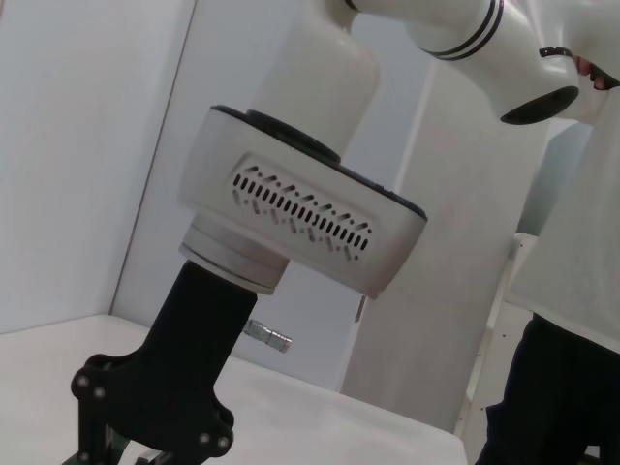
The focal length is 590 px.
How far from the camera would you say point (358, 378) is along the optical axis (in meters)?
1.856

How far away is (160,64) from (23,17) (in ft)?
0.963

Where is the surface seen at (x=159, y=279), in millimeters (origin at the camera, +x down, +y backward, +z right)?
(70, -937, -228)

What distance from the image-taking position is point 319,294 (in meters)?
0.902

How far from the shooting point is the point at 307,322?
0.905 metres

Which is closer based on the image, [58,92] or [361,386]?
[58,92]

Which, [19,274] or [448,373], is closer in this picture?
[19,274]

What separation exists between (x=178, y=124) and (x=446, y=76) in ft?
3.910

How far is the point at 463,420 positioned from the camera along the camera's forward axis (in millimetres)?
1840

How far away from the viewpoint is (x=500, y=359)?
180.8 centimetres

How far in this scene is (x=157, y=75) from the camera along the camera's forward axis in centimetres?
88.1

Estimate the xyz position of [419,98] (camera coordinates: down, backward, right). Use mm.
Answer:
(-204, -880, 173)

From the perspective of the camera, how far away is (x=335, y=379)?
90.3 centimetres

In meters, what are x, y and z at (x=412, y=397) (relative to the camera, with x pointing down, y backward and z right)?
(0.513, -1.868, 0.342)

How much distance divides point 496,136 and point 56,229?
150.0cm

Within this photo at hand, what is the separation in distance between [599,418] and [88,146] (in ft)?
3.156

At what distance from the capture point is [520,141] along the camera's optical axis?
6.186 feet

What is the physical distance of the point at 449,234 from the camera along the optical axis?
6.155 feet

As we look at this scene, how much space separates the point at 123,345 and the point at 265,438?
10.98 inches

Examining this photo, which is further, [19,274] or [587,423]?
[587,423]

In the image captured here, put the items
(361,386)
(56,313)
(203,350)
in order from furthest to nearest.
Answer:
(361,386) → (56,313) → (203,350)

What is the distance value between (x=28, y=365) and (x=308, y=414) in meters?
0.340

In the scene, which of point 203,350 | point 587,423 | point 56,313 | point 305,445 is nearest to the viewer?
point 203,350
